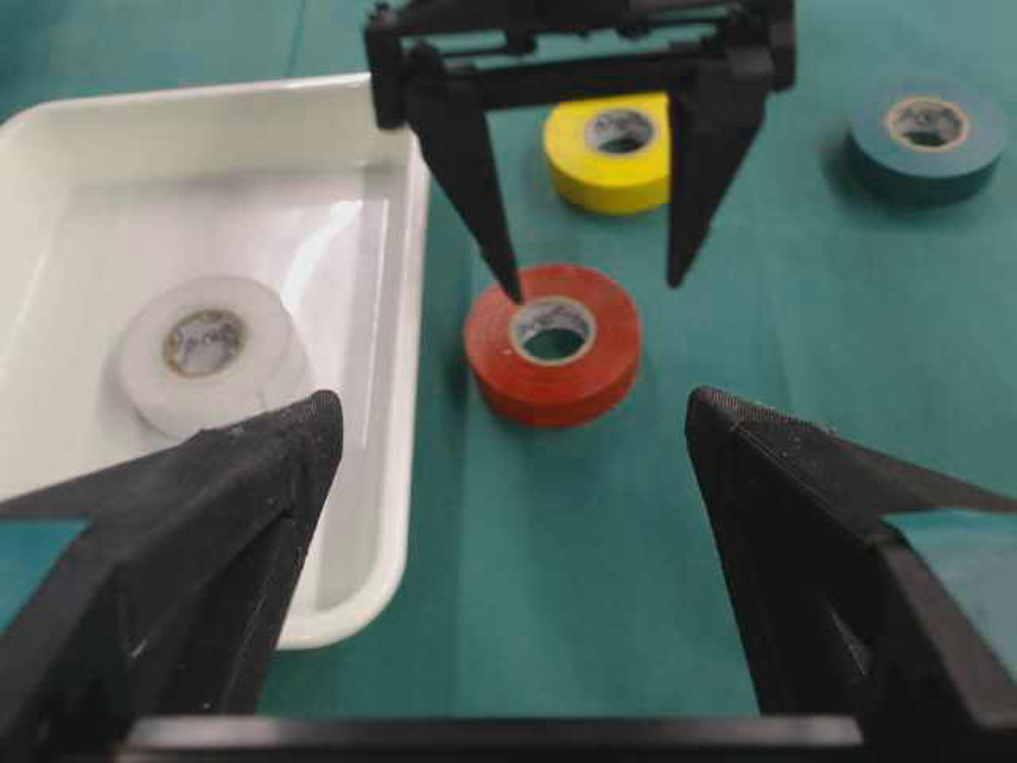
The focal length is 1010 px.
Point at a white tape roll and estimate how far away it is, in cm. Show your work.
Location: (213, 356)
Edges: (122, 380), (293, 325)
Apparent span = √((293 - 122)² + (380 - 325)²) = 180 px
Real span ≈ 7.6 cm
Distance from the camera = focal length · real span / apparent span = 1010 · 7.6 / 180 = 42.6 cm
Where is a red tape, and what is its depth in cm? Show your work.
Location: (537, 393)
Edges: (466, 346), (639, 346)
Apparent span = 639 - 466 = 173 px
Real span ≈ 7.2 cm
Distance from the camera = focal length · real span / apparent span = 1010 · 7.2 / 173 = 42.0 cm
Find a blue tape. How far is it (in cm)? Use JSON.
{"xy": [912, 170], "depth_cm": 45.9}
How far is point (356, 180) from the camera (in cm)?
51.9
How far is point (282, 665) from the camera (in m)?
0.371
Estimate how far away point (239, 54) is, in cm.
59.3
